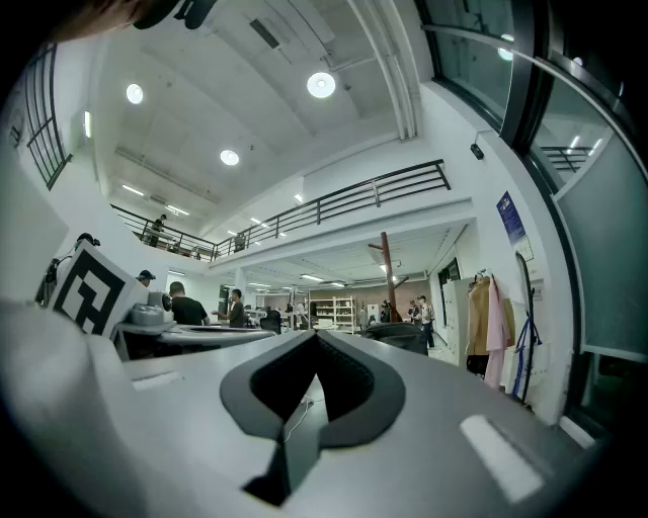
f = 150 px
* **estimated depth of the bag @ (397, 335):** 57 centimetres
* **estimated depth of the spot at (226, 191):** 514 centimetres
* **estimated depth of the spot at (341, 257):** 394 centimetres
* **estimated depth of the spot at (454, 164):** 172 centimetres
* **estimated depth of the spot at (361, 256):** 387 centimetres
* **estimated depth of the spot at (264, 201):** 505 centimetres
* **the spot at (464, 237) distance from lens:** 218 centimetres
